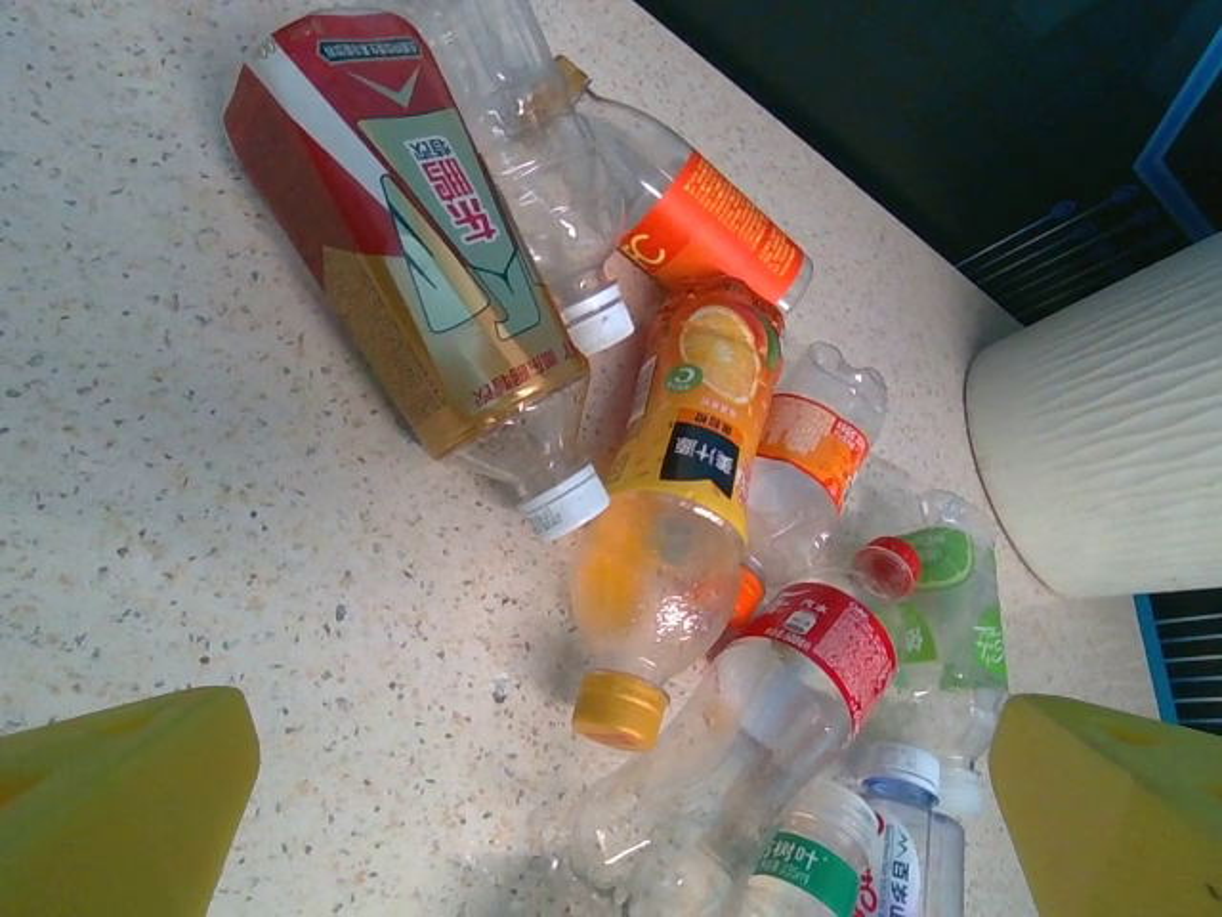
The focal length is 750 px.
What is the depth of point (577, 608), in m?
0.269
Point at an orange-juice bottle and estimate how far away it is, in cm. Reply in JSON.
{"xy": [655, 564], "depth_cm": 26.0}
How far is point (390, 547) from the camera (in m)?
0.257
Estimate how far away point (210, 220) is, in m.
0.252
